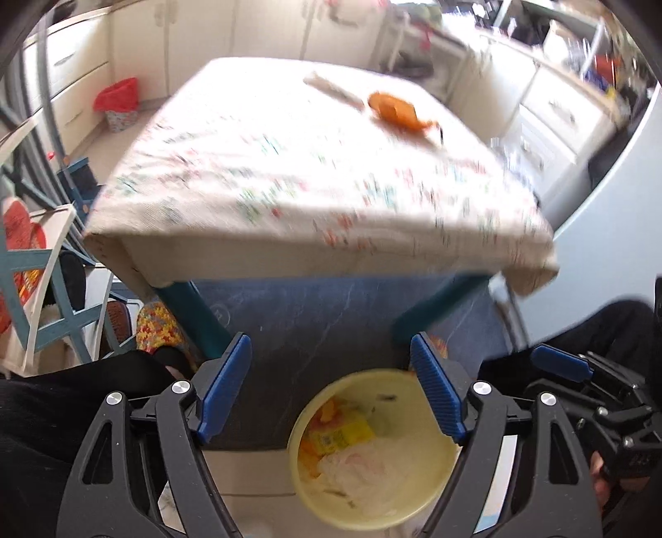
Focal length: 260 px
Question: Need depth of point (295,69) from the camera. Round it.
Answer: approximately 38 centimeters

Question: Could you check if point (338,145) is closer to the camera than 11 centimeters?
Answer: no

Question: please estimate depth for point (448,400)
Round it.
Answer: approximately 7 centimeters

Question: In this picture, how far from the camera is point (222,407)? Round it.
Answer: approximately 8 centimeters

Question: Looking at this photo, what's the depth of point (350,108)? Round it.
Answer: approximately 30 centimeters

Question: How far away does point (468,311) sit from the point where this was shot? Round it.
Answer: approximately 68 centimeters

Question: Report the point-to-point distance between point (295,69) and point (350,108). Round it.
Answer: approximately 21 centimeters

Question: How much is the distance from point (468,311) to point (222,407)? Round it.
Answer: approximately 77 centimeters

